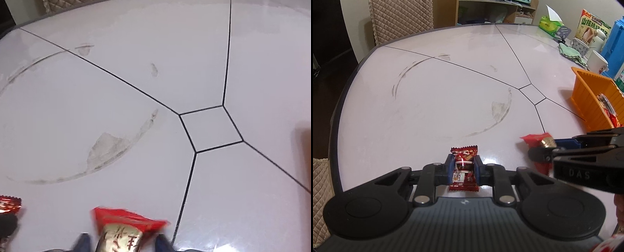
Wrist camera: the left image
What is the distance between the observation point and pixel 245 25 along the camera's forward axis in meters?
0.36

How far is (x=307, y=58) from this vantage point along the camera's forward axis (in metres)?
0.31

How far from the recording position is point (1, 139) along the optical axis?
244 millimetres

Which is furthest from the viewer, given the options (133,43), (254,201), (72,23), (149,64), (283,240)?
(72,23)

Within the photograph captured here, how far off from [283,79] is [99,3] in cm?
35.3

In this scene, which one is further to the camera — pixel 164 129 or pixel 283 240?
pixel 164 129

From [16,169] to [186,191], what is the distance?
0.15m

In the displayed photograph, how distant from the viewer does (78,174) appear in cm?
20.7

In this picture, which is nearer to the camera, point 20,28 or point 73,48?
point 73,48

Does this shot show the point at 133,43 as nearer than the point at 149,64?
No

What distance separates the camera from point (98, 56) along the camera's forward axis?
323mm

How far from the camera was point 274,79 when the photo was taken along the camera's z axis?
10.86 inches

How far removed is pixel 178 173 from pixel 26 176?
0.13m

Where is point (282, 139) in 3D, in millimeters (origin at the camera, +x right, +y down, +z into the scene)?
(116, 8, 219)

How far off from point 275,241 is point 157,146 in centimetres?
12.2

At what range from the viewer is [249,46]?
1.055ft

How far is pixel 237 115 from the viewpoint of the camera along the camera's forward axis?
0.24 metres

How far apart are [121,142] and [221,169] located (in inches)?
3.48

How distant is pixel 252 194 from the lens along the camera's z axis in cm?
18.6

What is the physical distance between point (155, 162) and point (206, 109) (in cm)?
7.6

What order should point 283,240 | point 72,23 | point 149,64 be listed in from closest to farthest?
1. point 283,240
2. point 149,64
3. point 72,23

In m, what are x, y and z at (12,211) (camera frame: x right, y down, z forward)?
(-0.109, 0.063, 0.171)

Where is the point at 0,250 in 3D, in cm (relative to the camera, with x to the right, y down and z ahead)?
(-11.9, 9.2, 15.8)
